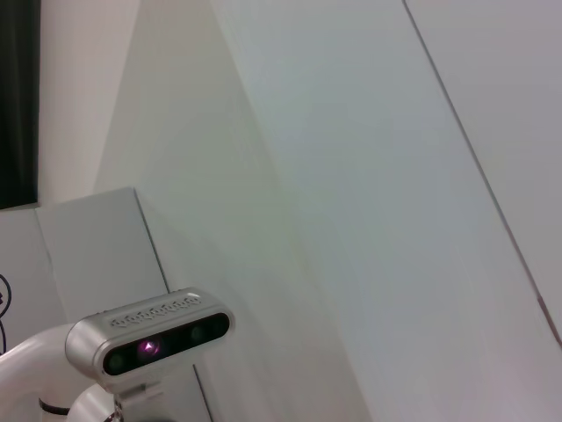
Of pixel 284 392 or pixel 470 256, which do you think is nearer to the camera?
pixel 470 256

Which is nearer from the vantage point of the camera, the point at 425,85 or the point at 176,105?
the point at 425,85

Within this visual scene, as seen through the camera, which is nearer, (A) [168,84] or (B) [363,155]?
(B) [363,155]

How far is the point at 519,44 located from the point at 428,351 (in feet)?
1.24

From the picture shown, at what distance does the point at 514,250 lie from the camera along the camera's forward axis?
52.5cm

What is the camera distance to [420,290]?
0.66m

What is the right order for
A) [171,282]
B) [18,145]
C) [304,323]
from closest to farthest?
1. [304,323]
2. [171,282]
3. [18,145]

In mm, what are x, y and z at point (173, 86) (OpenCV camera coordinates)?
(-325, -360, 1529)

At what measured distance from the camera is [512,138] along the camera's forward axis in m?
0.50

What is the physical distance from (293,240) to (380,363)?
0.43 meters

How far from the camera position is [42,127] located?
137.35 inches

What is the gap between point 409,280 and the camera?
669 millimetres

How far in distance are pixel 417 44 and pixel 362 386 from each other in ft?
1.64

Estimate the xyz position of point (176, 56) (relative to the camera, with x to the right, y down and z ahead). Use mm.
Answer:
(-301, -426, 1463)

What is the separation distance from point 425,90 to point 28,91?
11.915 ft

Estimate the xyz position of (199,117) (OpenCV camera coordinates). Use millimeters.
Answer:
(-232, -253, 1417)

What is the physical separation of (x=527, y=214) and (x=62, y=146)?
9.690 ft

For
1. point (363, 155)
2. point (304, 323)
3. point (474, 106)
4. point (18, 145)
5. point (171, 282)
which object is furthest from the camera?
point (18, 145)

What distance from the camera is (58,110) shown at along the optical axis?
293.9cm

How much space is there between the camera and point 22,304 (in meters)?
1.77

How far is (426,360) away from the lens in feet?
2.23

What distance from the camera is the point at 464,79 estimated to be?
1.751 ft

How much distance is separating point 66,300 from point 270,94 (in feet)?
4.28
